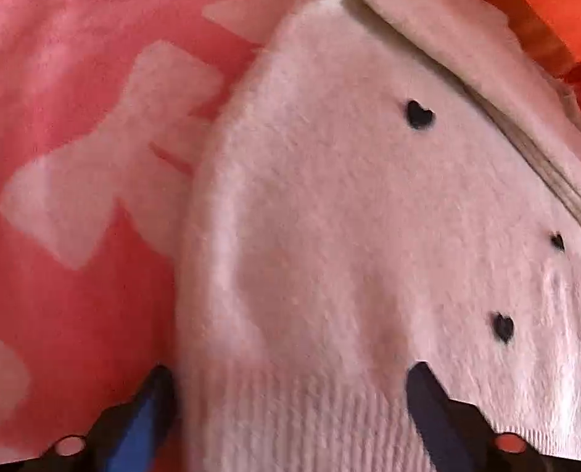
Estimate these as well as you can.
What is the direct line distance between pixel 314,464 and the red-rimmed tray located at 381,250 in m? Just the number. Not found.
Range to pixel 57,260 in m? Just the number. 0.122
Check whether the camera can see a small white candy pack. No.
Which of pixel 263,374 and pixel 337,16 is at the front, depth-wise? pixel 263,374
